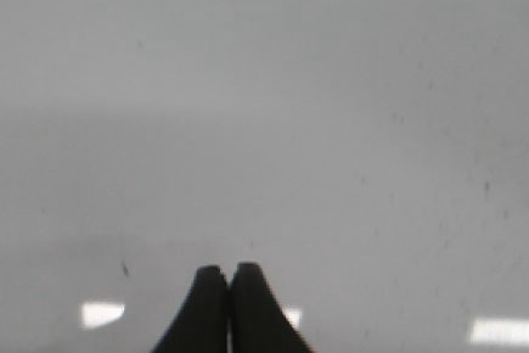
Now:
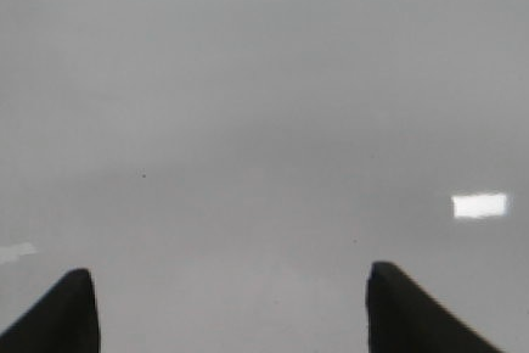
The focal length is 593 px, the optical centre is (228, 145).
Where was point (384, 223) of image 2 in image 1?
[189, 33]
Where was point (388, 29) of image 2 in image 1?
out of view
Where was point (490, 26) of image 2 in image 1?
out of view
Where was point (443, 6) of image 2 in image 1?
out of view
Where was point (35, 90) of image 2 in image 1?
out of view
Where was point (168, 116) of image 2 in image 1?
out of view
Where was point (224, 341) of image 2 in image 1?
out of view
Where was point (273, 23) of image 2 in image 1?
out of view
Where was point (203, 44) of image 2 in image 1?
out of view
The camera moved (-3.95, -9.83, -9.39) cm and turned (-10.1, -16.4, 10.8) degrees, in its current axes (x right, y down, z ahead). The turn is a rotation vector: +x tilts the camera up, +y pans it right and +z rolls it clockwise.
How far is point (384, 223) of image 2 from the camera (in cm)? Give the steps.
In image 1: (189, 33)
Lens distortion: small
Without the rotation = (189, 33) rotated by (10.1, 16.4, -10.8) degrees = (330, -90)
Parallax in y = -90 - 223 = -313 px
Pixels from centre = -90 - 145 = -235 px
Depth = (focal length * move down - pixels from centre * move ahead) / parallax = (593 * (-9.83) - (-235) * (-9.39)) / (-313) = (-5829.19 - 2206.65) / (-313) = -8035.84 / (-313) = 25.7 cm
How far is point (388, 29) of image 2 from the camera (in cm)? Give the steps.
In image 1: out of view, so can't triangulate
Depth by eye ≈ 25.4 cm
